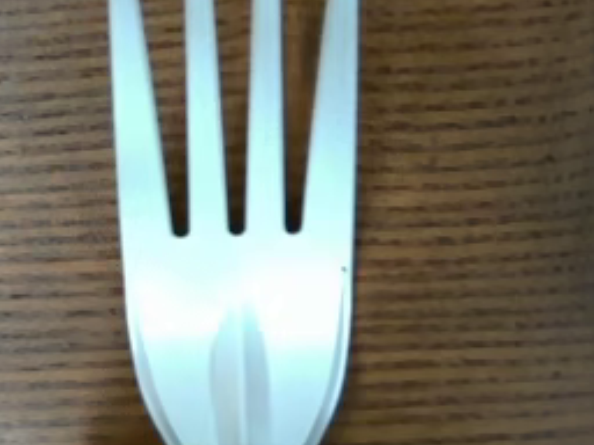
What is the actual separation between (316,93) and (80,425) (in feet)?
0.168

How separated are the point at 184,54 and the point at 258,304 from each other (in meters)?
0.030

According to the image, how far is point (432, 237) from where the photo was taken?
93 millimetres

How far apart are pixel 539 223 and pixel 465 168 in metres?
0.012

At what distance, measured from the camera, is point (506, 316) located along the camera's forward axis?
9.6 centimetres

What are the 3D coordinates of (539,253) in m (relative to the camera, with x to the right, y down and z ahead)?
(0.029, 0.004, 0.095)

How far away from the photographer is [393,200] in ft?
0.301

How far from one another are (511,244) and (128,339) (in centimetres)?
4.8

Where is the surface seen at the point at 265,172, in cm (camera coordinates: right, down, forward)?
(-0.4, -0.6, 8.7)

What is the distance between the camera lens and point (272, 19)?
8.5cm

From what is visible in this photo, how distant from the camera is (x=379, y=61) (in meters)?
0.088

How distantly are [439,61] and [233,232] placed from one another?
31 millimetres

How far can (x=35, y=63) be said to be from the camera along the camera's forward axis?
8.5 centimetres

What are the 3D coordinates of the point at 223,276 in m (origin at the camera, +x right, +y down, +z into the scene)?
(-0.009, 0.006, 0.089)

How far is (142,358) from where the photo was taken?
91 millimetres

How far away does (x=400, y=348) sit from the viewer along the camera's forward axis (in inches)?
3.78

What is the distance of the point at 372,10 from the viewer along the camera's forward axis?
0.285ft

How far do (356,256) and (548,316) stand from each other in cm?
2.5
